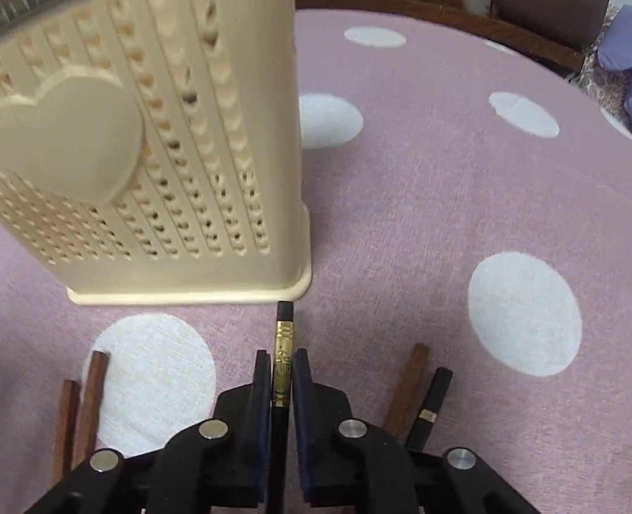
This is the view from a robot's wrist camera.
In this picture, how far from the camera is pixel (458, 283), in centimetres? I'd estimate 16.4 cm.
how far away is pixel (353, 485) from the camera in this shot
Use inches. Roughly 2.5 in.
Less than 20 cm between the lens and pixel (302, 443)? Yes
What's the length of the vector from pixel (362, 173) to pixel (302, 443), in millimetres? Looks like 166 mm.
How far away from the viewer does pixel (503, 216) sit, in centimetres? Roughly 18.9 cm.
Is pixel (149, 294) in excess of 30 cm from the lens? No
